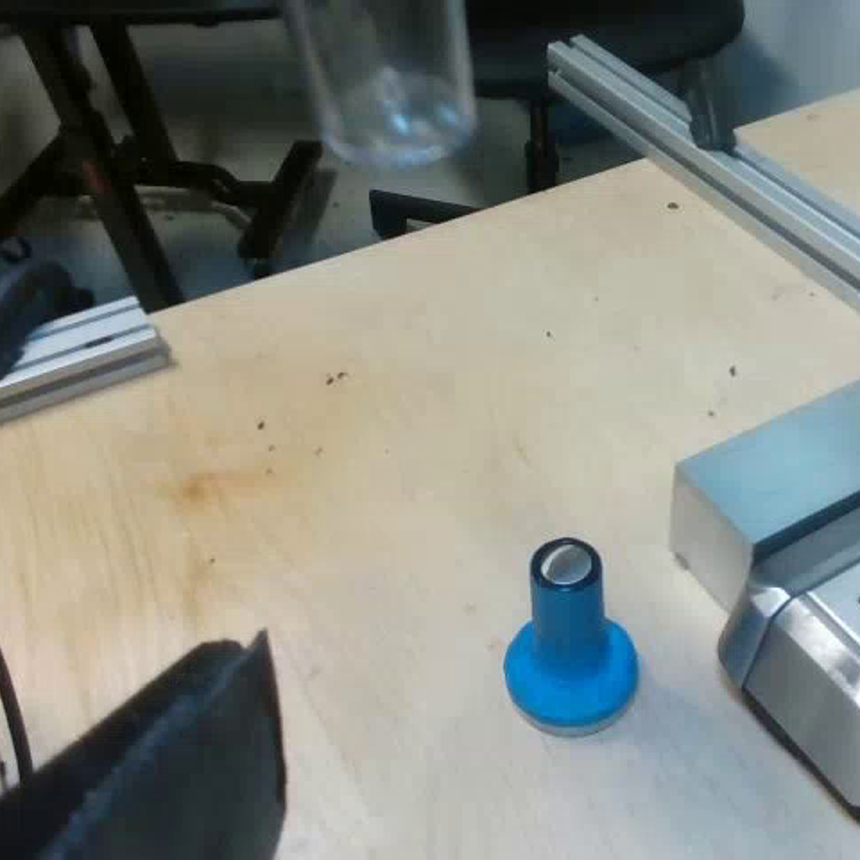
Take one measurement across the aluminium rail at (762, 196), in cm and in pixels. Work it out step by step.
Physical span ≈ 3.9 cm
Endpoints: (742, 226), (781, 169)
Span in the image = √((781 − 742)² + (226 − 169)²) = 69 px
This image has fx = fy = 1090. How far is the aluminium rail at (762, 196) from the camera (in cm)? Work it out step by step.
Depth = focal length × physical span / span in the image = 1090 × 3.9 / 69 = 61.6 cm
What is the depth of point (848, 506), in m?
0.421
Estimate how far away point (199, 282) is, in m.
1.825
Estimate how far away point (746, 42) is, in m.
1.822
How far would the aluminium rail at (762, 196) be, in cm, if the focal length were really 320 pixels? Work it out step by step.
Depth = focal length × physical span / span in the image = 320 × 3.9 / 69 = 18.1 cm
